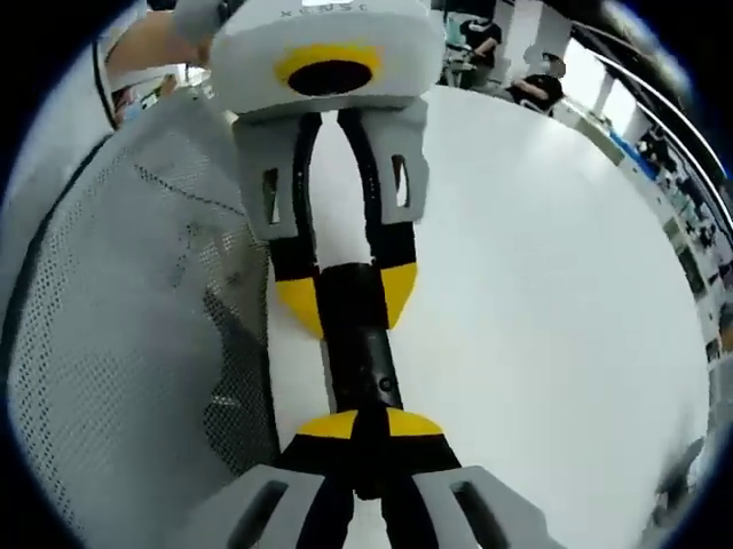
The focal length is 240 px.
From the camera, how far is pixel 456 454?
0.401ft

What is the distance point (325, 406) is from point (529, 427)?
146mm

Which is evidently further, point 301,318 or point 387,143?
point 301,318

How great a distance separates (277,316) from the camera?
16.5 centimetres

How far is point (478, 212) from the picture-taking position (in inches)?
8.60

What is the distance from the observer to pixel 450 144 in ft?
0.94

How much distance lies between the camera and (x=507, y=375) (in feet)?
0.48

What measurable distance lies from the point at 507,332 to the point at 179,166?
30.3 cm

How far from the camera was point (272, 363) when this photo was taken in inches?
5.87

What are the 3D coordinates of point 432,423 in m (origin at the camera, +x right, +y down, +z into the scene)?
(0.026, 0.053, 0.087)

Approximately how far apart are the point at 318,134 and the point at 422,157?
0.27 meters

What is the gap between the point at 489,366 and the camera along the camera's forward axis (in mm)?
149

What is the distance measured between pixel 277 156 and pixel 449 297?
146 millimetres

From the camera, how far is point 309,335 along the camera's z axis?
0.16m

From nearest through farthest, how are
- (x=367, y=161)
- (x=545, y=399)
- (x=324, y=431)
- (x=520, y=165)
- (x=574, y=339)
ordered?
(x=324, y=431), (x=367, y=161), (x=545, y=399), (x=574, y=339), (x=520, y=165)

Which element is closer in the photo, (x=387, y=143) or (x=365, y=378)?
(x=387, y=143)

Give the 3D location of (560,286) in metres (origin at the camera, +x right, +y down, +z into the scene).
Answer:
(0.187, -0.008, 0.181)

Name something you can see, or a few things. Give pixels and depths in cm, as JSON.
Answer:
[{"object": "remote", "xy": [361, 365], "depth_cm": 14.0}]
